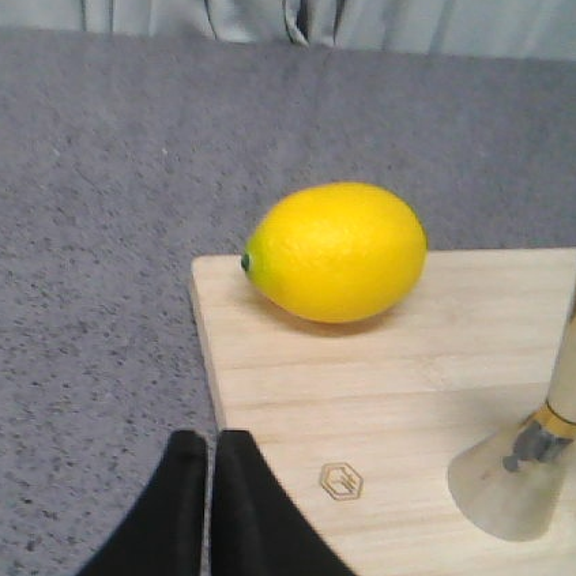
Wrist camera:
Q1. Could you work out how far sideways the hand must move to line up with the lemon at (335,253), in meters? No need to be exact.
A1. Should be 0.06 m right.

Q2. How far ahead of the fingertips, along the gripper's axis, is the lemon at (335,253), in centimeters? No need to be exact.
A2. The lemon at (335,253) is 18 cm ahead.

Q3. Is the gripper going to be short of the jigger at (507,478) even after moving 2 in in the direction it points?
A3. yes

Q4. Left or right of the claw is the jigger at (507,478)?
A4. For the jigger at (507,478), it's right.

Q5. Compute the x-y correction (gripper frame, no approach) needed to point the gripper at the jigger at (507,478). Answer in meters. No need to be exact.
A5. Move the gripper 0.11 m right and 0.08 m down.

